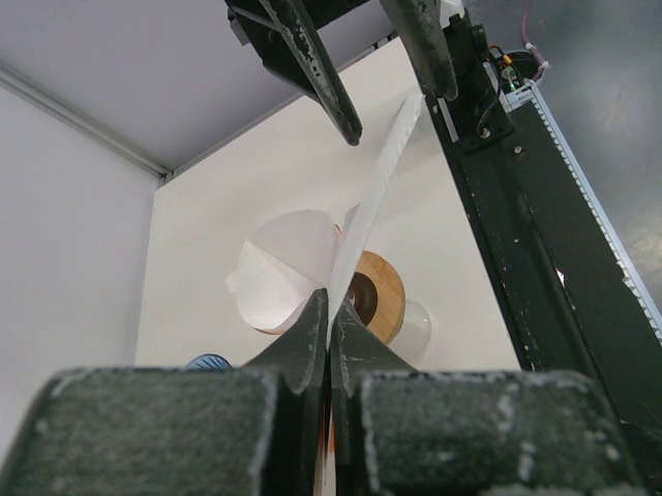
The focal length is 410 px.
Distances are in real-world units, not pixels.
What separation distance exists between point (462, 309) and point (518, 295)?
0.067 m

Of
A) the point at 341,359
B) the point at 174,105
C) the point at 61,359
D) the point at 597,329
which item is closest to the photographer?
the point at 341,359

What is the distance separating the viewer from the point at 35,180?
799 millimetres

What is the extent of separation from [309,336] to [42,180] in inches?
36.86

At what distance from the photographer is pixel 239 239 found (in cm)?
78.2

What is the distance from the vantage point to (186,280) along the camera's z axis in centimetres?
82.9

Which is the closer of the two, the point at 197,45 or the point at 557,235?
the point at 557,235

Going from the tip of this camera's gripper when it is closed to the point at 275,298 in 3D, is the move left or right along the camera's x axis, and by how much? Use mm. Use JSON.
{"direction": "left", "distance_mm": 49}

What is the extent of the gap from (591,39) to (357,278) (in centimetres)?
46.5

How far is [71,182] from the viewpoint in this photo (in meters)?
0.863

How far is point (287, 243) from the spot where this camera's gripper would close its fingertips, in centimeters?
22.1

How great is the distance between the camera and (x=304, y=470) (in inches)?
2.54

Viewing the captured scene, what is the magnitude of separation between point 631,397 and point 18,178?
1013mm

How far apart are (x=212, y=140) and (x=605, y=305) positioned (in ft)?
3.009

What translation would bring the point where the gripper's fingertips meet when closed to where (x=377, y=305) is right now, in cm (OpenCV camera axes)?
(4.4, 3.6, 25.2)

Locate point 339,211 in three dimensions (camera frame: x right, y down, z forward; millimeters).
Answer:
(8, -66, 667)

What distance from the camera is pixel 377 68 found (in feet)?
2.472

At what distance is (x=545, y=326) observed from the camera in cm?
44.1

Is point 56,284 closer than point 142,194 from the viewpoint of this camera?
Yes

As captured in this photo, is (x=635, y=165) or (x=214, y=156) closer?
(x=635, y=165)

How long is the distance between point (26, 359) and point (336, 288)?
0.768 metres

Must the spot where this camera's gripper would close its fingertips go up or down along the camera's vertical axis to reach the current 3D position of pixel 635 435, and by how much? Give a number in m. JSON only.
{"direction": "down", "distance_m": 0.151}

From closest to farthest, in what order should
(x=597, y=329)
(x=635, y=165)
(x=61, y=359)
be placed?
1. (x=597, y=329)
2. (x=635, y=165)
3. (x=61, y=359)

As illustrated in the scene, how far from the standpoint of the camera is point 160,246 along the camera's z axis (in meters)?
0.929

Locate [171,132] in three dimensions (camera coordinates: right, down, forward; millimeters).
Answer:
(-406, -294, 998)

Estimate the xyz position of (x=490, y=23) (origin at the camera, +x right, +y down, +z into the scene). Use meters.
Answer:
(0.251, -0.366, 0.643)

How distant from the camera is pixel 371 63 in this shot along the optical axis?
76.8cm
